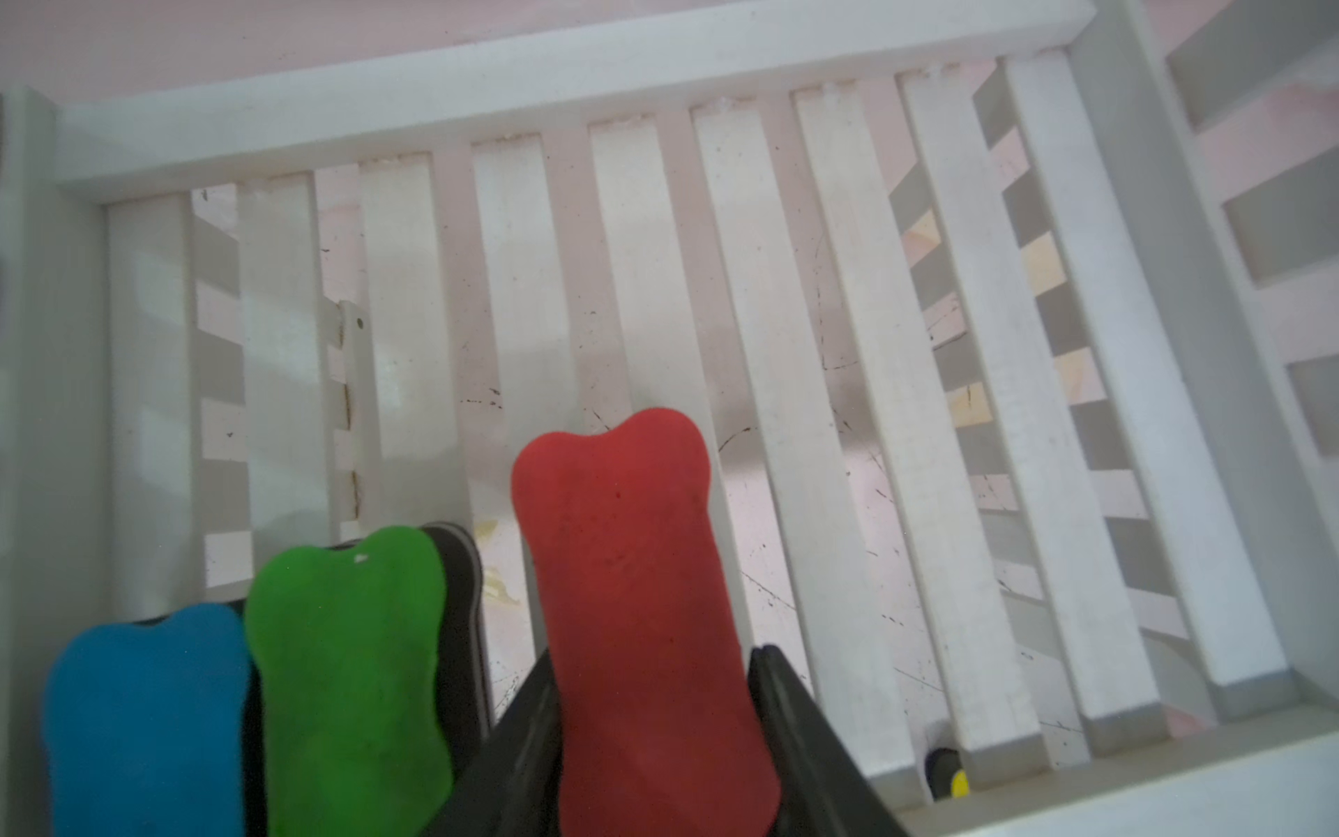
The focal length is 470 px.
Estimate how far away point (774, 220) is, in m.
0.127
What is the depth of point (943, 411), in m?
0.120
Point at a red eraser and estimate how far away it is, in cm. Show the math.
Pixel: (667, 759)
Opposite edges: (549, 645), (731, 619)
Size in the image = sqrt((731 - 549)^2 + (645 - 619)^2) = 184 px
Actual size ≈ 3.2 cm
Distance from the camera = focal length * actual size / size in the image = 470 * 3.2 / 184 = 8.2 cm
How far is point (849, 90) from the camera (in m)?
0.133
